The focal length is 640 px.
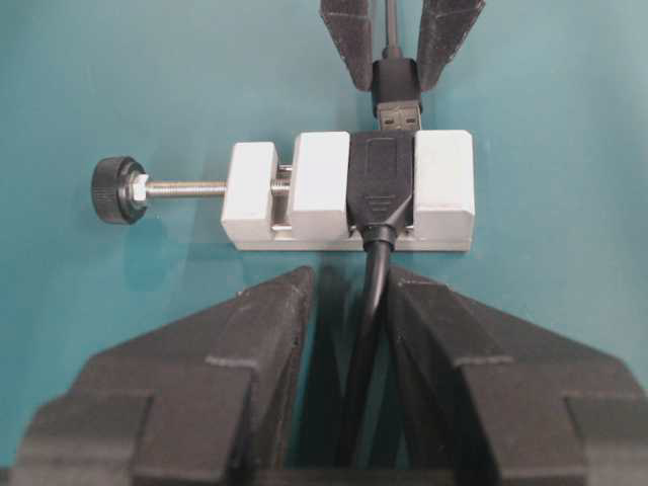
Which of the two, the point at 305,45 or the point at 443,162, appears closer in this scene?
the point at 443,162

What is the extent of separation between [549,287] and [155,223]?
11.7 cm

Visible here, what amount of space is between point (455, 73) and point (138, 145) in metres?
0.109

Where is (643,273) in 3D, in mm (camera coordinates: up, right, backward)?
(-9, 88, -171)

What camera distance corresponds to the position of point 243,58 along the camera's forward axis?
23.1 centimetres

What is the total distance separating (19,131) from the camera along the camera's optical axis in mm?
228

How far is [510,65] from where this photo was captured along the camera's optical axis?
8.37 inches

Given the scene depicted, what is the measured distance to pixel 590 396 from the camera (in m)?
0.078

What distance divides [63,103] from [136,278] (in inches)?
3.22

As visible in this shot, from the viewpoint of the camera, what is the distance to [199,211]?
20.0cm

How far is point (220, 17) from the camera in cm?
24.3

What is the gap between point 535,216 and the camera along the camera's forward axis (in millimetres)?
184

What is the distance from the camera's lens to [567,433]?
7.3 cm

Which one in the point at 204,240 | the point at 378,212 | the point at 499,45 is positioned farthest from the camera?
the point at 499,45

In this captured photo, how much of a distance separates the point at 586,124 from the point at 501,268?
5.8 cm

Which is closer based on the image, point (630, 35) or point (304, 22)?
point (630, 35)

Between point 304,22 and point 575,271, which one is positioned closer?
point 575,271

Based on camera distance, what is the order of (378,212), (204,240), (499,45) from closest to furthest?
1. (378,212)
2. (204,240)
3. (499,45)

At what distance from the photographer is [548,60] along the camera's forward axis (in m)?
0.212

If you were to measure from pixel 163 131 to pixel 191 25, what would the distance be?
0.050m

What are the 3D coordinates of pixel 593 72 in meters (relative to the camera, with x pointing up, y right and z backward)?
(0.054, 0.091, -0.207)

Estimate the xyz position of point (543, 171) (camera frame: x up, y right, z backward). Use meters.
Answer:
(0.020, 0.068, -0.191)

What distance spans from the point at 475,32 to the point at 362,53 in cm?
7.0
